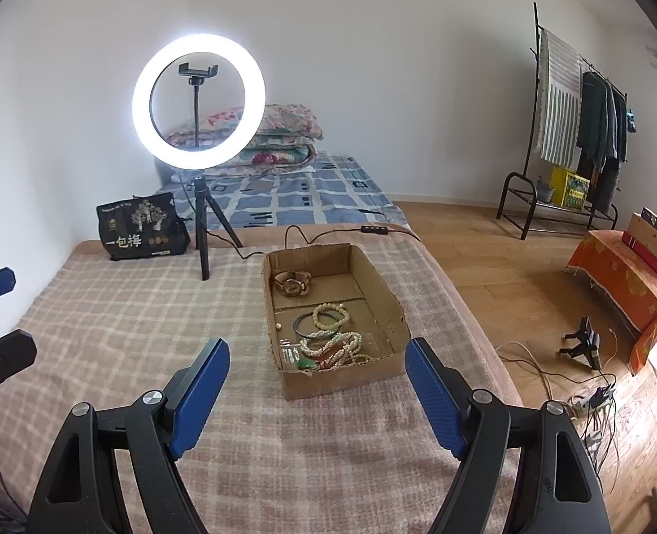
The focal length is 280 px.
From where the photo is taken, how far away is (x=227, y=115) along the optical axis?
1.028 meters

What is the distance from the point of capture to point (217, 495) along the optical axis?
196 mm

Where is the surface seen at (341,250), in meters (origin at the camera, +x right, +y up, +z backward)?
(0.023, 0.031, -0.508)

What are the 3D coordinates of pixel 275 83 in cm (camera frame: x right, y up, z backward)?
(-30.1, 107.7, -133.8)

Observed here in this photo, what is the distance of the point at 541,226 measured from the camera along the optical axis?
1634 millimetres

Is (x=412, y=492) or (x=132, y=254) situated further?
(x=132, y=254)

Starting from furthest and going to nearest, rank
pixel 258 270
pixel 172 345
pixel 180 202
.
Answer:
pixel 180 202 > pixel 258 270 > pixel 172 345

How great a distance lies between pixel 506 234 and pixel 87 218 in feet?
6.850

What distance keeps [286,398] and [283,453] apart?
0.072 metres

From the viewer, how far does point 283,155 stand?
116.4 cm

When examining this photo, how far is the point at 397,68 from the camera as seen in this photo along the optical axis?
1329mm

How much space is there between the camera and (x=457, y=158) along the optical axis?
1683mm

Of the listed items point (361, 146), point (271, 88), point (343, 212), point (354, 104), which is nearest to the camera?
point (343, 212)

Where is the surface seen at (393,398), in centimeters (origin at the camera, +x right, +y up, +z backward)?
(8.2, -16.3, -31.0)

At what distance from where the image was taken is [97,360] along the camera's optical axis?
1.009 ft

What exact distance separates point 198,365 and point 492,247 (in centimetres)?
160.2

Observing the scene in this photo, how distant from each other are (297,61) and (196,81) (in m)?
1.280

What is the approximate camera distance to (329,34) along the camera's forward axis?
1.189m

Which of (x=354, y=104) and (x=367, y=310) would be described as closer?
(x=367, y=310)

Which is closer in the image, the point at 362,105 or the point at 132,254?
the point at 132,254

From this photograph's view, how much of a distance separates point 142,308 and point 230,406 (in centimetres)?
27.3

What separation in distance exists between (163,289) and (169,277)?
0.140 ft

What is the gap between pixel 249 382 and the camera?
0.323 metres
